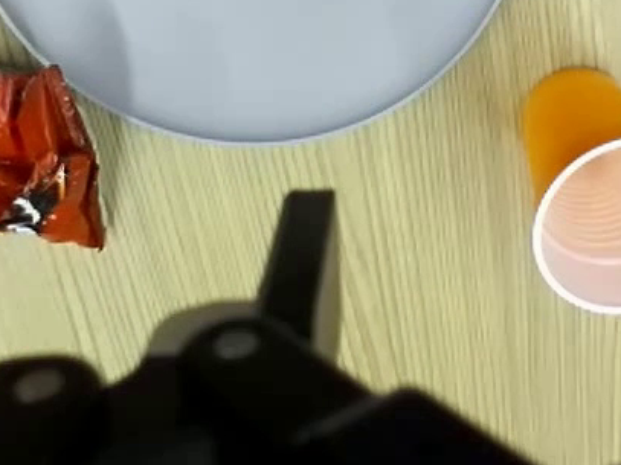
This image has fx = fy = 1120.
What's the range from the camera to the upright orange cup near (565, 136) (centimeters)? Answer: Maybe 51.0 centimeters.
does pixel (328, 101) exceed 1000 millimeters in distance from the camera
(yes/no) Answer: No.
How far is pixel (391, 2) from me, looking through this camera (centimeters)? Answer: About 55.4 centimeters.
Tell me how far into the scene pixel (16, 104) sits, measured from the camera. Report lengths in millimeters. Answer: The camera is 535 millimeters from pixel (16, 104).
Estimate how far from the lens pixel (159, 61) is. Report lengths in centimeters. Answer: Roughly 56.8 centimeters.
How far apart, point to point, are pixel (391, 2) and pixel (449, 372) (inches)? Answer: Estimated: 9.6 inches.
